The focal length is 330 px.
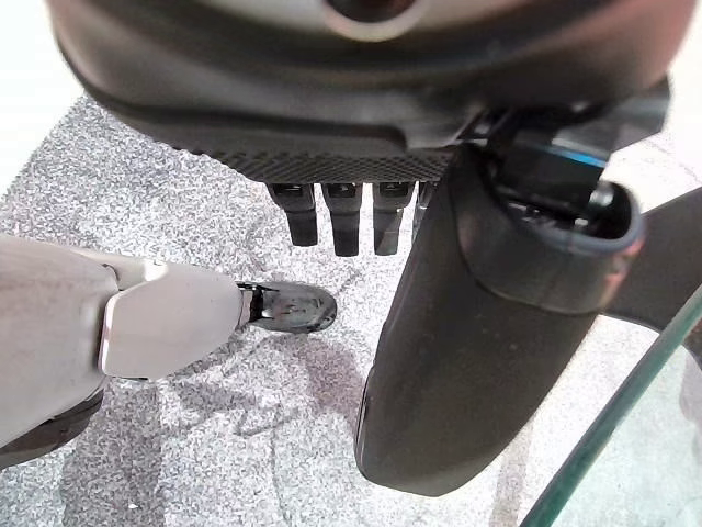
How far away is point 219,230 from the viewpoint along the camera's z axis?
0.47m

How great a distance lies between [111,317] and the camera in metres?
0.14

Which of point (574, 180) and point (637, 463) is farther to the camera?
point (637, 463)

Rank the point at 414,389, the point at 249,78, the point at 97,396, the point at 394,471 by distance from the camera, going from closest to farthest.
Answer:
the point at 249,78 < the point at 414,389 < the point at 394,471 < the point at 97,396

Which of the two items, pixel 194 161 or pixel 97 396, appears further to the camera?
pixel 194 161

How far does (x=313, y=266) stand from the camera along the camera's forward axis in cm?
49.3

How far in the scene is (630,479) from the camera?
21.33 inches

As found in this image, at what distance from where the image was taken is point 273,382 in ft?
1.51

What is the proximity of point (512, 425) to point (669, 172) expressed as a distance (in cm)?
88.4

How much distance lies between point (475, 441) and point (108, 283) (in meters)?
0.15

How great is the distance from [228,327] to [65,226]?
0.33 m

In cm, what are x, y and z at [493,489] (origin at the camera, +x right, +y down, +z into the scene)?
(18.8, 31.5, 50.1)

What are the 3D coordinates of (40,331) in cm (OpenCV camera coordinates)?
(-9.8, 1.6, 9.9)

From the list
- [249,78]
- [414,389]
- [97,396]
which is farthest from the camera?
[97,396]

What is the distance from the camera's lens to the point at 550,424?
1.745 feet

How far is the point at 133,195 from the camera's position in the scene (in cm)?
45.4

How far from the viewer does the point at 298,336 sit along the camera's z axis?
475 millimetres

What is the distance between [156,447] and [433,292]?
503 millimetres

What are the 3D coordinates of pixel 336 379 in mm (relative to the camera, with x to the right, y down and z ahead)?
(-44, 144, 475)

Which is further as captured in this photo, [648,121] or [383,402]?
[383,402]

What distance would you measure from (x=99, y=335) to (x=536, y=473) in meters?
0.60

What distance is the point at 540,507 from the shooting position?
0.14 metres

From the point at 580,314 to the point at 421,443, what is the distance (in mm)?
46
